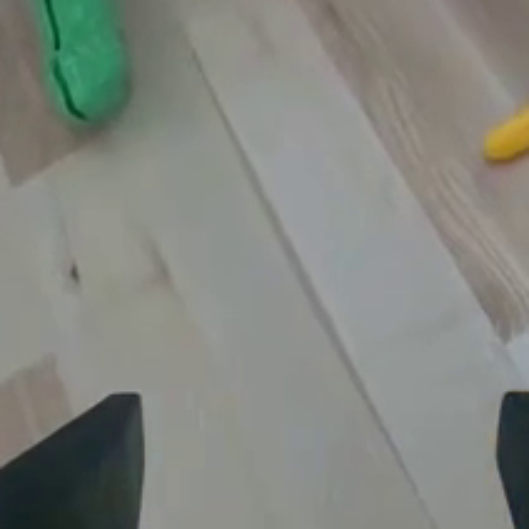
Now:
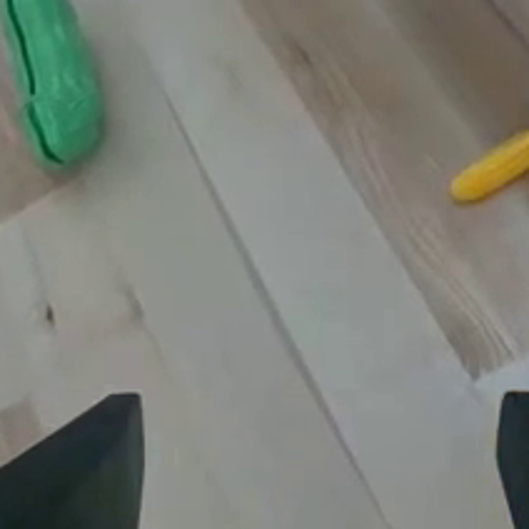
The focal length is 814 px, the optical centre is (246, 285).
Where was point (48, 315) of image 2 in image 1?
[73, 273]
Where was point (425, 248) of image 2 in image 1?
[456, 208]
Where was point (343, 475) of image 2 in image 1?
[369, 436]
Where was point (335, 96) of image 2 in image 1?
[366, 52]
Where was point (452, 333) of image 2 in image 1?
[483, 294]
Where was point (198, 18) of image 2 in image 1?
out of view
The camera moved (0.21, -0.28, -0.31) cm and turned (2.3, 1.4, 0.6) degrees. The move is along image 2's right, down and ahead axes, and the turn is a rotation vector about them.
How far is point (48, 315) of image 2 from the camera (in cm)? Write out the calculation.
Same point in image 1: (73, 273)
Lens distortion: small
With the camera's turn undone = (73, 273) rotated by (-2.3, -1.4, -0.6) degrees = (52, 308)
Shift in y = 308 - 315 = -7 px, too small to triangulate
Depth by eye: about 30.5 cm
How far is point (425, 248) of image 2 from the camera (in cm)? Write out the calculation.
Same point in image 1: (456, 208)
Lens distortion: small
With the camera's turn undone = (456, 208) rotated by (-2.3, -1.4, -0.6) degrees = (434, 239)
Shift in x = 434 - 425 = 9 px, too small to triangulate
Depth by eye: about 27.1 cm
